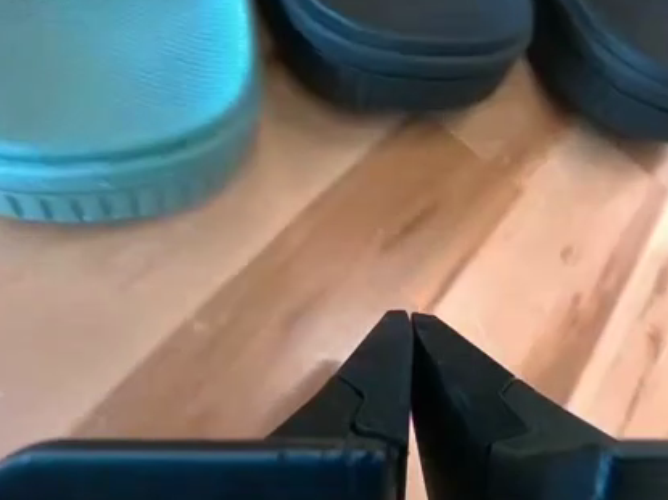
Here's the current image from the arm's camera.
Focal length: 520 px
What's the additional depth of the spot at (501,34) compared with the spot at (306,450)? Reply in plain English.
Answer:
The spot at (501,34) is farther by 4.0 inches.
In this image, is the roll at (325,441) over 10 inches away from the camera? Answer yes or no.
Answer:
No roll in view, so I can't say.
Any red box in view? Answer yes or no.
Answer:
No.
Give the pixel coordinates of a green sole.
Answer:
(78,84)
